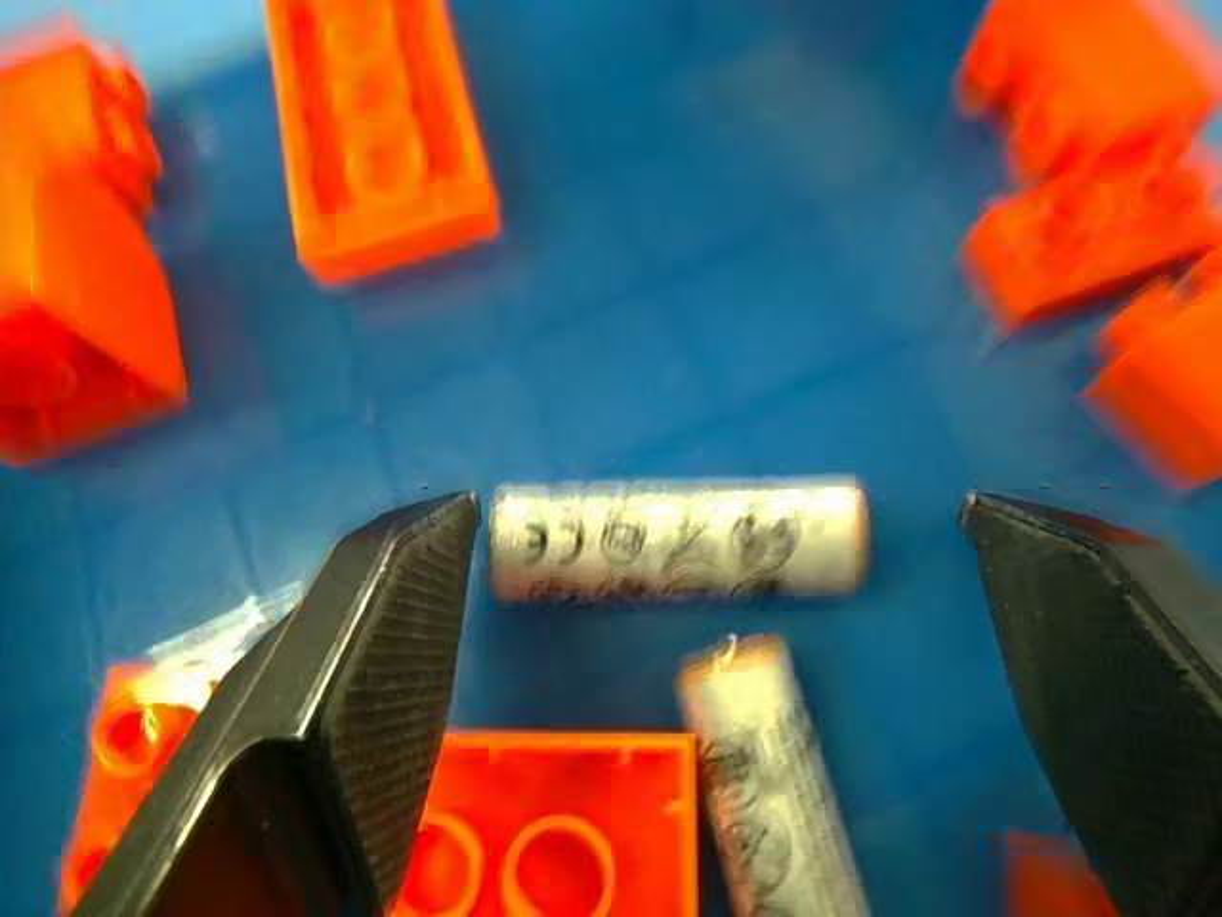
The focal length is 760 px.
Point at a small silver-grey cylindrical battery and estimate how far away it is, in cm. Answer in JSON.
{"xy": [676, 539], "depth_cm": 10.3}
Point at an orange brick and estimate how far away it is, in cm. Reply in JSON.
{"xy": [556, 820], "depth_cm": 9.0}
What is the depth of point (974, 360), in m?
0.116
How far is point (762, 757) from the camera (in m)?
0.092
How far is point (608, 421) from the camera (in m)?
0.118
